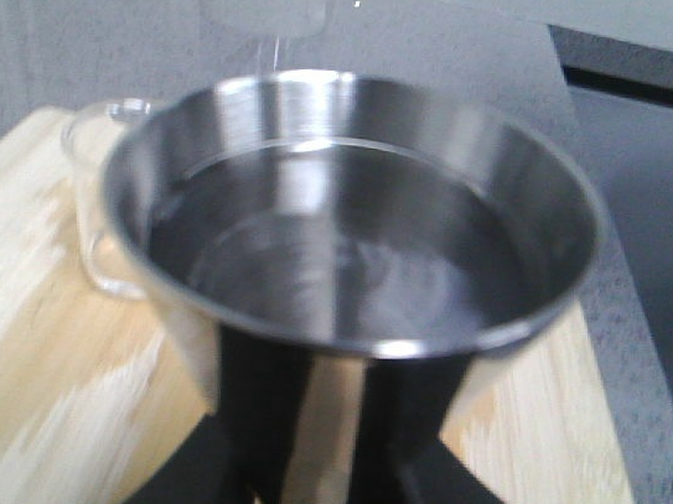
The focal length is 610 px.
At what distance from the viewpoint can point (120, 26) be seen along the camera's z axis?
448 mm

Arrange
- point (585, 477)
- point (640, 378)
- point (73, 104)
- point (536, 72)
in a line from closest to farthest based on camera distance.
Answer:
point (585, 477)
point (640, 378)
point (73, 104)
point (536, 72)

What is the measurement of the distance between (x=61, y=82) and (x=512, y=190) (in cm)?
35.0

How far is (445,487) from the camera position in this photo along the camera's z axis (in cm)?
7.3

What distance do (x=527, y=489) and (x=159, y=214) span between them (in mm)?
160

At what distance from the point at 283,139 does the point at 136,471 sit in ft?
0.391

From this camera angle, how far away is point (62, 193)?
26.5 centimetres

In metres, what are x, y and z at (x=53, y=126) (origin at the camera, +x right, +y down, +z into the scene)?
(-0.141, -0.063, 0.301)

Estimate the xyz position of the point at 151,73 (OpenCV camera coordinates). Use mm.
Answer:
(-123, -119, 402)

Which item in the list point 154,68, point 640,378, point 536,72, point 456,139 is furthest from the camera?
point 536,72

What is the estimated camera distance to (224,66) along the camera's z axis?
1.415 ft

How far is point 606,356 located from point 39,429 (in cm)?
22.9

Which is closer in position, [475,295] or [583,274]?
[583,274]

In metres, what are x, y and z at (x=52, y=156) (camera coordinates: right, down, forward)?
(-0.133, -0.045, 0.283)

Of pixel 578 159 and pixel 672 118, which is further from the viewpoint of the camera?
pixel 672 118

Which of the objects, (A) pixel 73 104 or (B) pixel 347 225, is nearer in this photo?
(B) pixel 347 225

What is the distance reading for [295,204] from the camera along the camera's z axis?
0.111 metres

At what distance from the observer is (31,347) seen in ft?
0.664

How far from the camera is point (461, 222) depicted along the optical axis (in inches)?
4.18

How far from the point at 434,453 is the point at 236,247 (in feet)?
0.160

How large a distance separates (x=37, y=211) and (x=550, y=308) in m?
0.237

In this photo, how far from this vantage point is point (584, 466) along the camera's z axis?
210 millimetres

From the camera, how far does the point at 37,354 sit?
201 mm
